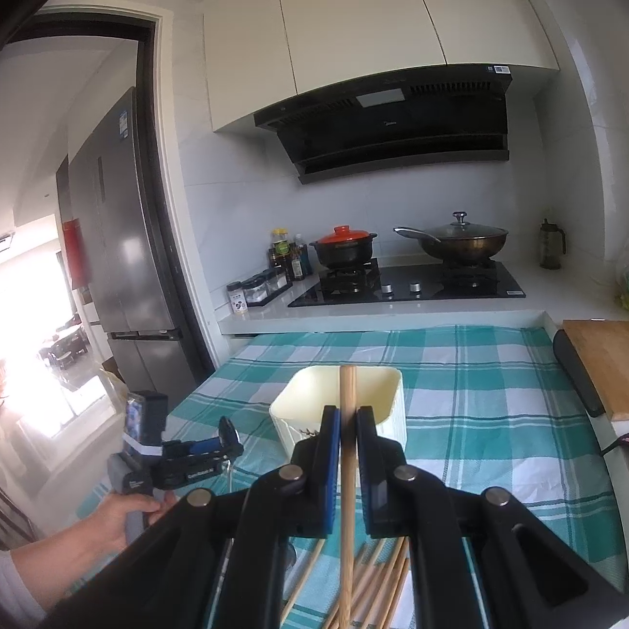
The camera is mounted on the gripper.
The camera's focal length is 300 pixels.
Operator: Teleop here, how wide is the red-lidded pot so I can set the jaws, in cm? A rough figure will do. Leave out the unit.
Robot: 20
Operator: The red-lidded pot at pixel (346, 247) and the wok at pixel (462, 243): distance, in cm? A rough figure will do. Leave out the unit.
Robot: 40
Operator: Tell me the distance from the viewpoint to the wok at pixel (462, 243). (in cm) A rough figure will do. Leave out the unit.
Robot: 81
